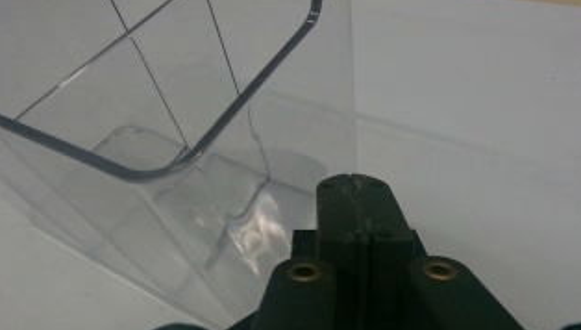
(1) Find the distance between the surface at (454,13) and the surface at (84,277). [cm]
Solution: Somewhere around 22 centimeters.
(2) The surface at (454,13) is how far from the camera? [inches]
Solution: I'd say 9 inches.
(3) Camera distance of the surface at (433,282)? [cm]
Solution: I'd say 6 centimeters.
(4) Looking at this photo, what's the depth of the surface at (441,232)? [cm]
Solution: Roughly 13 centimeters.
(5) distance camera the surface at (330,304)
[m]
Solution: Approximately 0.06 meters.
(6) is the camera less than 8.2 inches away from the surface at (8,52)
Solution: No.
